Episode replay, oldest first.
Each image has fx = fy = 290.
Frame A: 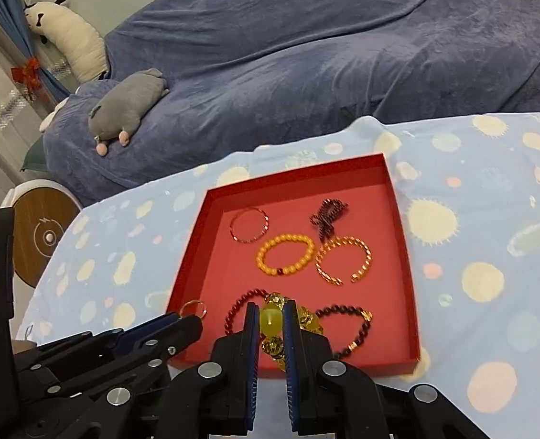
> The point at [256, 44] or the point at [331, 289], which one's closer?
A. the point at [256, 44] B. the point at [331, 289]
B.
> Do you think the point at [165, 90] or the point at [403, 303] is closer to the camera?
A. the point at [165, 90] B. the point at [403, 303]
B.
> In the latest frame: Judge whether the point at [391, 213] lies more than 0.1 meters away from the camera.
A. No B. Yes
B.
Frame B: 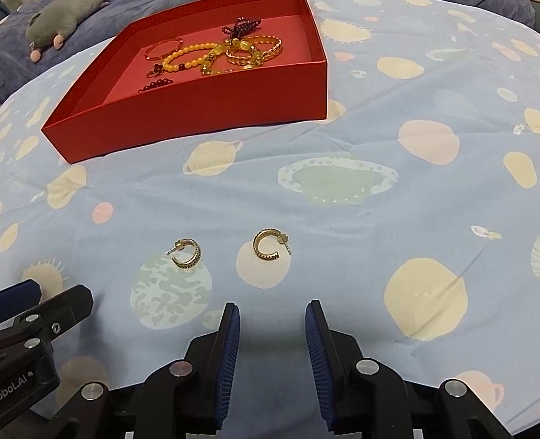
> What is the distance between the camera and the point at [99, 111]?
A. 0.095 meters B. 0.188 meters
B.
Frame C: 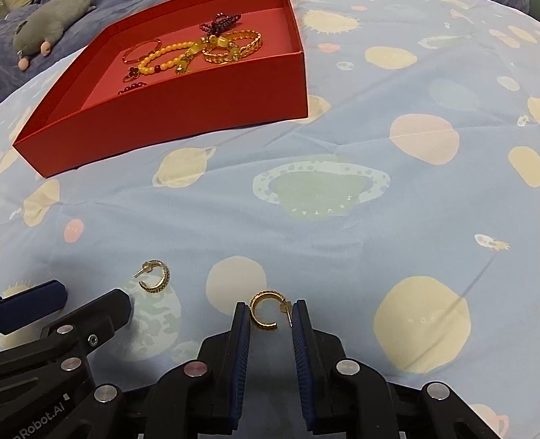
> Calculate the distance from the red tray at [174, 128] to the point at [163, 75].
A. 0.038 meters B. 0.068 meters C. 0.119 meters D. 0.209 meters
C.
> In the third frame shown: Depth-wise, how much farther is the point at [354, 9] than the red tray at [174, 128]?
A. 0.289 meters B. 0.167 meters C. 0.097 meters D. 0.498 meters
C.
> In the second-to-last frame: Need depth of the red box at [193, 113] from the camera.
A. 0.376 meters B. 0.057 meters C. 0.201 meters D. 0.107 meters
C.
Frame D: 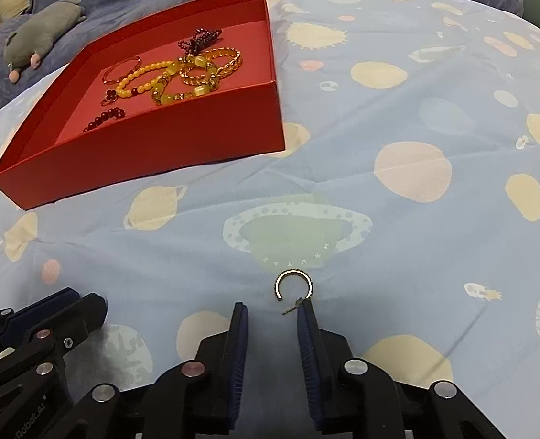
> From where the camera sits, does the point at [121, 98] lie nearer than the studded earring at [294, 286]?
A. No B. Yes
A.
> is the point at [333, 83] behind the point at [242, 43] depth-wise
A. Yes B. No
B.
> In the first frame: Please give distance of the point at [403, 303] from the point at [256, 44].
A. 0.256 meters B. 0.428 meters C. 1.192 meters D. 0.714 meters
C.
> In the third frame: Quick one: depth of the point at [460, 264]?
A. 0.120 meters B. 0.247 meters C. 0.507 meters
A.
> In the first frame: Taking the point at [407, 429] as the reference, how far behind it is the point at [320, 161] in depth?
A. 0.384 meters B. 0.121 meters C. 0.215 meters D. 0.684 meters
A.
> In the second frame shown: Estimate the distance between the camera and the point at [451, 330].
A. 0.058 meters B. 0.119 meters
B.
